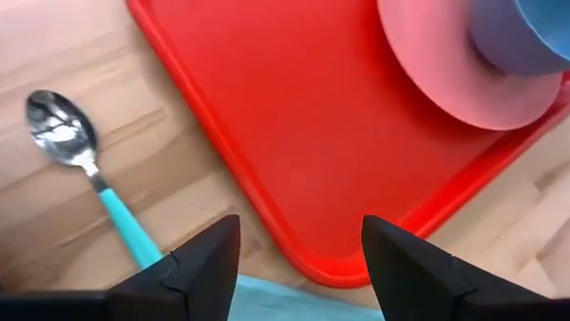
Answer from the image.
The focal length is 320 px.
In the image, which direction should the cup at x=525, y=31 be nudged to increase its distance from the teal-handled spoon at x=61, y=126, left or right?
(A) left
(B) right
B

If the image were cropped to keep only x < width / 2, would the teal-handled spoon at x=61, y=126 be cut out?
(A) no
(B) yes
A

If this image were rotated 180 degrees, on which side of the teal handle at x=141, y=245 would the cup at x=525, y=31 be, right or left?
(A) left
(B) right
A

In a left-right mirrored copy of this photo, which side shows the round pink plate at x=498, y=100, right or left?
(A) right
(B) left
B

